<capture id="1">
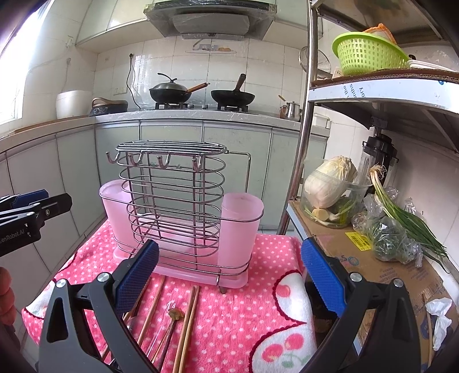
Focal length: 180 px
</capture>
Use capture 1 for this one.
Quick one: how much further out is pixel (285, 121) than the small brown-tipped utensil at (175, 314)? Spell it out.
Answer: Twenty-eight inches
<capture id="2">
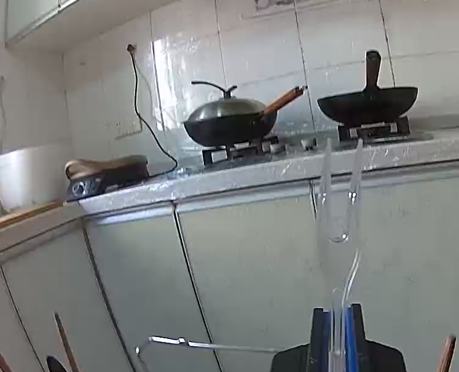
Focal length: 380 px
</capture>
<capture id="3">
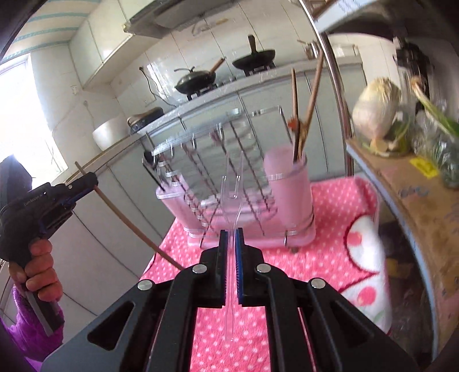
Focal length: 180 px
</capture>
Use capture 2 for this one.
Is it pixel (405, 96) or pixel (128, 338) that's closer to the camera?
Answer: Pixel (405, 96)
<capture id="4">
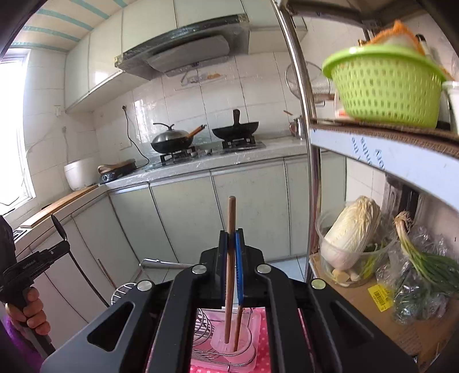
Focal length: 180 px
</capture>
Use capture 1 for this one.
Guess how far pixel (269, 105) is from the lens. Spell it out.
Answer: Fifty-five inches
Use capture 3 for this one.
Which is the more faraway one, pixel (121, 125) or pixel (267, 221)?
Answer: Pixel (121, 125)
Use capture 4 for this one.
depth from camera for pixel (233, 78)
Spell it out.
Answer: Forty-eight inches
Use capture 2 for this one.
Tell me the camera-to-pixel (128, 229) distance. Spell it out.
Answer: Forty-five inches
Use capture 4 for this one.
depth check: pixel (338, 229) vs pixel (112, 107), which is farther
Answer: Pixel (112, 107)
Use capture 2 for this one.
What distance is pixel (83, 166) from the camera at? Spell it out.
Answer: Forty-seven inches
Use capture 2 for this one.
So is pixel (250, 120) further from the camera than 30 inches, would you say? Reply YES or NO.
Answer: YES
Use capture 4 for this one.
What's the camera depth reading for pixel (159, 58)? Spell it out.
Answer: Thirty-six inches
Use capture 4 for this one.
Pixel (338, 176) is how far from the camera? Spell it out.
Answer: Thirty-five inches
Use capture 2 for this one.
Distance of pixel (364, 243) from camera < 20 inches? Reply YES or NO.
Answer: NO
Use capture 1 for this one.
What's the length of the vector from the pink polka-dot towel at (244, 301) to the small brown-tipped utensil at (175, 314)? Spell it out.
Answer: Five inches
